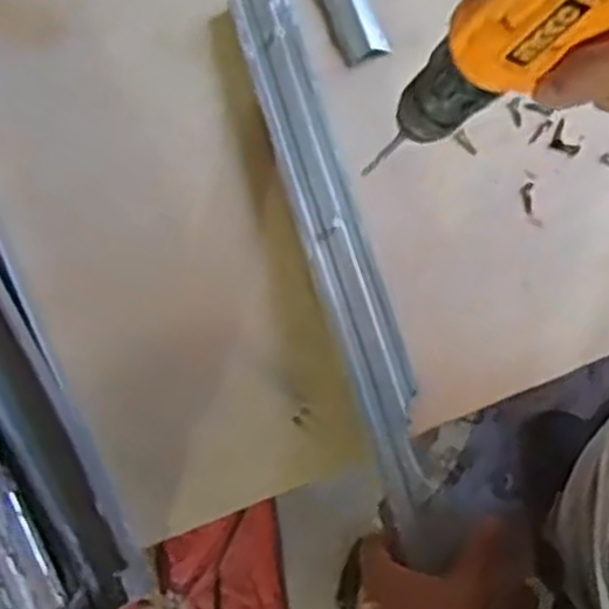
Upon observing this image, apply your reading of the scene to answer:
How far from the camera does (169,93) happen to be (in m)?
0.765

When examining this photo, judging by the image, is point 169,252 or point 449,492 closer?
point 169,252

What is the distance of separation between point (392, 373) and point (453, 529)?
12.1 centimetres

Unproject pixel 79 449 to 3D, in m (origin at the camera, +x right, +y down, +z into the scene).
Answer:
(-0.170, 0.109, 0.672)

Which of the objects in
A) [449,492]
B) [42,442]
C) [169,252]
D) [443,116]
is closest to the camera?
[443,116]

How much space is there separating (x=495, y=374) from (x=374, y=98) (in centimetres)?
24.4

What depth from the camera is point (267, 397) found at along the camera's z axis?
2.301 feet

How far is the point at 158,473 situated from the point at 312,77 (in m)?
0.337

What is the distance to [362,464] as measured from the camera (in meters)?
0.698

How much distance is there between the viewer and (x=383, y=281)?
71.8 centimetres

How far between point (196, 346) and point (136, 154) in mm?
171

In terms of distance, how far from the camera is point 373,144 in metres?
0.731

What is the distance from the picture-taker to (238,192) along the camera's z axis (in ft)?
2.500

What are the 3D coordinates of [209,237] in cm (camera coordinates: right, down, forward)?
(-8.0, -5.6, 74.9)

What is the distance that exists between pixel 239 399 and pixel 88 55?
326 mm

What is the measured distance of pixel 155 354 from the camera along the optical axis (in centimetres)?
70.9

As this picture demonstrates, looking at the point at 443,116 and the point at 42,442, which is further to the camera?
the point at 42,442

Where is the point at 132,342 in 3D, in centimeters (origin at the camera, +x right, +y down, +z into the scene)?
(-13.6, 3.0, 70.7)

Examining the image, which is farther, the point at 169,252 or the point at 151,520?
the point at 169,252

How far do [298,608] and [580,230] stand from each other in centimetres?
92.0

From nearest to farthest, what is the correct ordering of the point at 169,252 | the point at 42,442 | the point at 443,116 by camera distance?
the point at 443,116
the point at 42,442
the point at 169,252

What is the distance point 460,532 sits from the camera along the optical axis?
2.110 feet

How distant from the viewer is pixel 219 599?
4.656 ft
